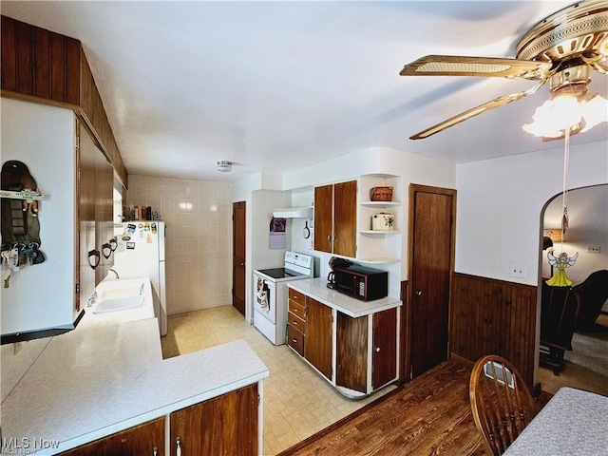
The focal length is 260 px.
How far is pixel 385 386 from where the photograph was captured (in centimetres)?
252

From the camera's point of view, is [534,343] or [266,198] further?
[266,198]

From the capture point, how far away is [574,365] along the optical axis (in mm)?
2838

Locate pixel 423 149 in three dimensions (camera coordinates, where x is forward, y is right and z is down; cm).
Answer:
(236, 109, -72)

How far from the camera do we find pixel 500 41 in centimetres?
93

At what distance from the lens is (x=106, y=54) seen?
3.34 feet

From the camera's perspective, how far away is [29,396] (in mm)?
1142

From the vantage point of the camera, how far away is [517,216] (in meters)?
2.50

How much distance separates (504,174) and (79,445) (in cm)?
354

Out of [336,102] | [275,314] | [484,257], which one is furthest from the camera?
[275,314]

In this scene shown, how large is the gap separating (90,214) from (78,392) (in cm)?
82

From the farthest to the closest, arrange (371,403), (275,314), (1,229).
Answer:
(275,314) > (371,403) > (1,229)

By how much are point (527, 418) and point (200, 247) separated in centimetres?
451

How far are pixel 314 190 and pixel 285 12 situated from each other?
2239 mm

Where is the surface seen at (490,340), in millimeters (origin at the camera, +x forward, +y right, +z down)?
(2672, 1940, 1170)

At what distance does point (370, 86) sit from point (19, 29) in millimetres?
1314

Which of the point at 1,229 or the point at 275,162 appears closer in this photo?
the point at 1,229

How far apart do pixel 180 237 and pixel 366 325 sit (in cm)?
340

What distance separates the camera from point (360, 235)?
2.47 m

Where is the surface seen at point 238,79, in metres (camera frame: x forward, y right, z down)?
(1.20, -0.30, -0.69)

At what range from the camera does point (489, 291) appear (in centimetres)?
268

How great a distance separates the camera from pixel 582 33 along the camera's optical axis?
72 centimetres

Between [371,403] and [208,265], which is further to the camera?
[208,265]
